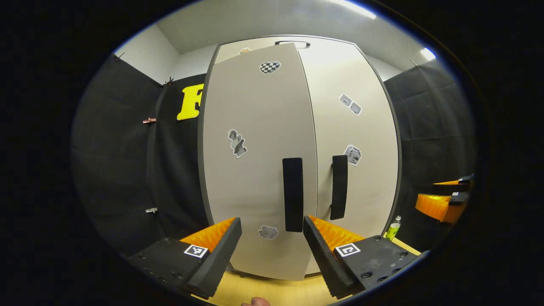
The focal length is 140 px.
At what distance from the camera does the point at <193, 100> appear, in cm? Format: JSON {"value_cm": 76.9}
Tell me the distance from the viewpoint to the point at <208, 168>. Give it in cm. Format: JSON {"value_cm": 27.0}
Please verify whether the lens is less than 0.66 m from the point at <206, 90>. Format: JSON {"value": true}
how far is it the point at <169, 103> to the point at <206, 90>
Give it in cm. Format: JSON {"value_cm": 77.9}
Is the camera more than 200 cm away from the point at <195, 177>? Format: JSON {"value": false}
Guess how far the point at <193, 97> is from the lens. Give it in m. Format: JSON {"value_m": 0.769}
